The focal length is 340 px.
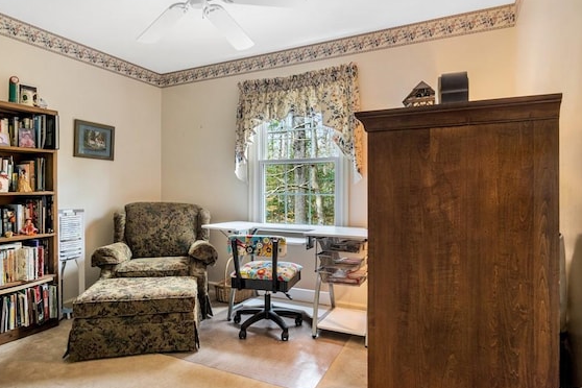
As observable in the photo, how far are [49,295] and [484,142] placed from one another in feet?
10.4

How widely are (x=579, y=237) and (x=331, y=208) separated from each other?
2131 mm

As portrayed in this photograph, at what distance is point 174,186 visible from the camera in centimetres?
409

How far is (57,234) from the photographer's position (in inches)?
109

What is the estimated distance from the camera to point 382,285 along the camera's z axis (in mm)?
1143

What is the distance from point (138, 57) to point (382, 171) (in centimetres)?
336

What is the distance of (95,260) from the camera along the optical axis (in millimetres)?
2760

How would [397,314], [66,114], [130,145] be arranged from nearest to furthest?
[397,314], [66,114], [130,145]

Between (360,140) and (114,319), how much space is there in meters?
2.38

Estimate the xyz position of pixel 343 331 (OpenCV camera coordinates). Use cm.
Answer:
(40, 104, 267)

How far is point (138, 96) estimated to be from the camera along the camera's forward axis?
12.7 feet

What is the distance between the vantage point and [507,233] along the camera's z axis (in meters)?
1.01

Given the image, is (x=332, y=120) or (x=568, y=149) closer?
(x=568, y=149)

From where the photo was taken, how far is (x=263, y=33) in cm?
300

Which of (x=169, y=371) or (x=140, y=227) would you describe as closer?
(x=169, y=371)

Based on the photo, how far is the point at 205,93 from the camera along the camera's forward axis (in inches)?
152

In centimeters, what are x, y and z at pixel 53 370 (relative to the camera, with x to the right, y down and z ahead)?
(-146, 108, 207)

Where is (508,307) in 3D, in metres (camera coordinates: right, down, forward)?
(0.62, 0.32, 1.02)

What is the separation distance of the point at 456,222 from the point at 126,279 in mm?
2483

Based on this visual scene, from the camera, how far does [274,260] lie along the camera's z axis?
2520 mm

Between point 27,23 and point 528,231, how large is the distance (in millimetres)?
3658

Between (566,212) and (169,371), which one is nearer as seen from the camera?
(566,212)

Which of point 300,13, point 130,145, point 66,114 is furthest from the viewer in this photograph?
point 130,145
